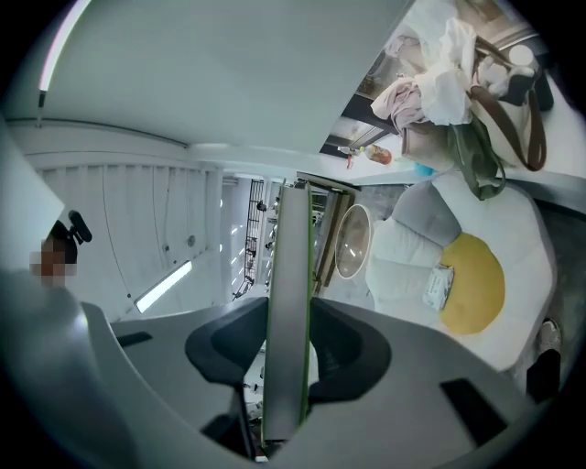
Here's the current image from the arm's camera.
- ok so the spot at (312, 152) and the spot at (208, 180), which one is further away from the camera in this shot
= spot at (208, 180)
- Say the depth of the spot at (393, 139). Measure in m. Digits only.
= 0.66
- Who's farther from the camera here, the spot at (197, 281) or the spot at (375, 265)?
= spot at (197, 281)
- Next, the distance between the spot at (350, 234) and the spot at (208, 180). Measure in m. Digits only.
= 2.96
